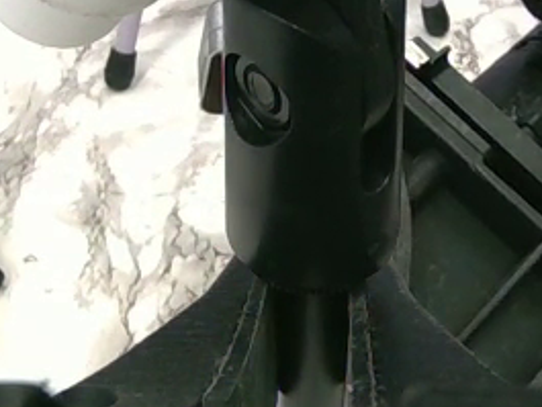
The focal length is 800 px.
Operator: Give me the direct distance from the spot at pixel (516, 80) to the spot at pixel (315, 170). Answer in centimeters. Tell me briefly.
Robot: It comes to 17.9 centimeters.
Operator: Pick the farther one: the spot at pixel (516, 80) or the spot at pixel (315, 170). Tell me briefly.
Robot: The spot at pixel (516, 80), by depth.
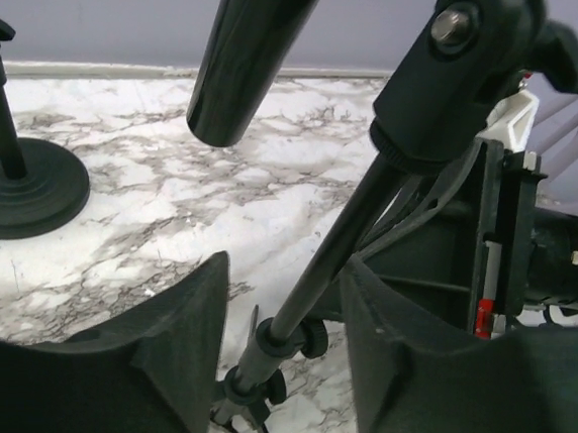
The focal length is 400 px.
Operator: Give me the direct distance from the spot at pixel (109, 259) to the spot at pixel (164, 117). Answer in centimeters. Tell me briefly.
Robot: It comes to 20.9 centimeters.
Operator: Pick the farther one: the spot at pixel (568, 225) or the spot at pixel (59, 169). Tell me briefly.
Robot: The spot at pixel (59, 169), by depth.
